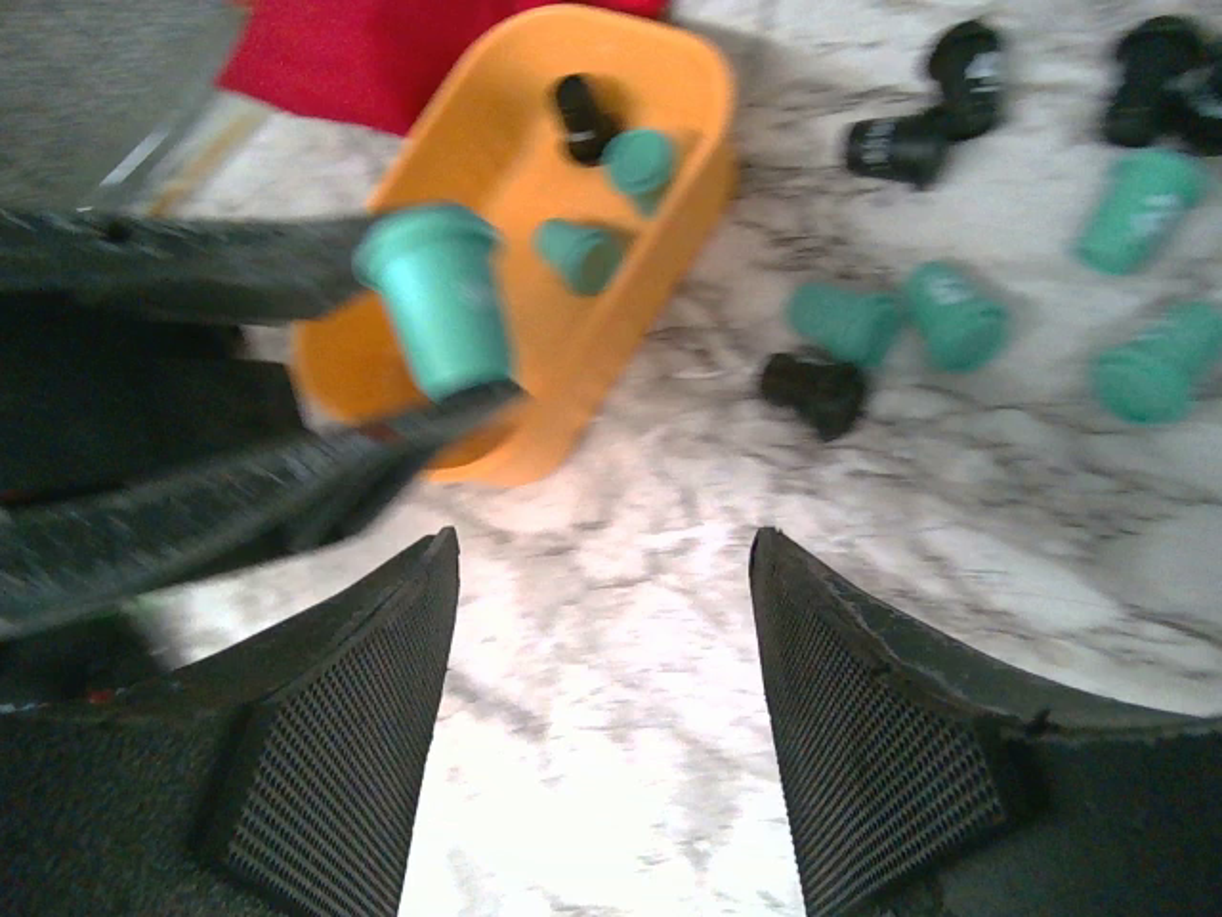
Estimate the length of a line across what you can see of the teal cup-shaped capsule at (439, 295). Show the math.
Real size ≈ 4.5 cm
Opposite edges: (411, 208), (469, 386)
Apparent size = √((469 − 411)² + (386 − 208)²) = 187 px
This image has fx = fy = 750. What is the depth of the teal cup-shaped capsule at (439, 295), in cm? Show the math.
Distance = focal length × real size / apparent size = 750 × 4.5 / 187 = 18.0 cm
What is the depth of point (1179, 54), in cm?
30.0
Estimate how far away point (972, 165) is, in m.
0.35
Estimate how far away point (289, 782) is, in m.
0.07
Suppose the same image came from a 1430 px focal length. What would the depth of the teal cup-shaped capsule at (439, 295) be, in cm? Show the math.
Distance = focal length × real size / apparent size = 1430 × 4.5 / 187 = 34.4 cm
